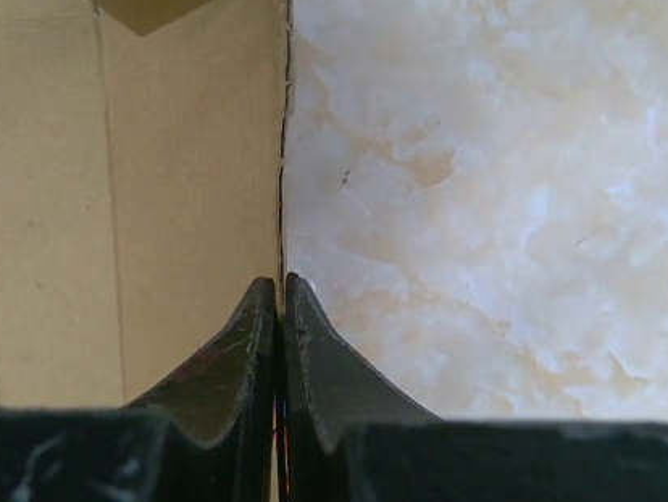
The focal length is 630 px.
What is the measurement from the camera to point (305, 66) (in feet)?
0.81

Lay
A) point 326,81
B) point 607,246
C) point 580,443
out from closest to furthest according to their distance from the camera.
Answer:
1. point 580,443
2. point 326,81
3. point 607,246

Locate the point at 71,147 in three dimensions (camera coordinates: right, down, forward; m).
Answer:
(-0.095, -0.037, 0.223)

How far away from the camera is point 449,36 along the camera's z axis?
0.26 m

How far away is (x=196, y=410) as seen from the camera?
0.08 meters

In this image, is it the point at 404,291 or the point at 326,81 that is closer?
the point at 326,81

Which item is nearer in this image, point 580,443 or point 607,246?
point 580,443

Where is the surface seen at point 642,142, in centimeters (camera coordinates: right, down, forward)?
(14.0, -4.9, 29.0)

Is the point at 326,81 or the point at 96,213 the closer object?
the point at 96,213

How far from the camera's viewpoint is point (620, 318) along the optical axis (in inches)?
11.89

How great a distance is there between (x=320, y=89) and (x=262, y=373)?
6.97 inches

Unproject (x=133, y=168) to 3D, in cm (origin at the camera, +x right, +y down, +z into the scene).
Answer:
(-7.4, -3.0, 22.9)

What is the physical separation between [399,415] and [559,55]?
0.24 metres

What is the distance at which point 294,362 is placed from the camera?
97 mm

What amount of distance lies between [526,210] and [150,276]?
0.16m

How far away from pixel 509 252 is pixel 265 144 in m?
0.12

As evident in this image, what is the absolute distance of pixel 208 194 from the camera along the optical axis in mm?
237

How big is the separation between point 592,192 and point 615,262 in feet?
0.11

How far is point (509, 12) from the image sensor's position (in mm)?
264

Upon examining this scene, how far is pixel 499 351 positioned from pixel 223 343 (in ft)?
0.68

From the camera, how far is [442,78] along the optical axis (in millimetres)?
261

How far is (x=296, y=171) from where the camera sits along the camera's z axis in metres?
0.25

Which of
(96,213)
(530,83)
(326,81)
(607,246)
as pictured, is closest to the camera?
(96,213)
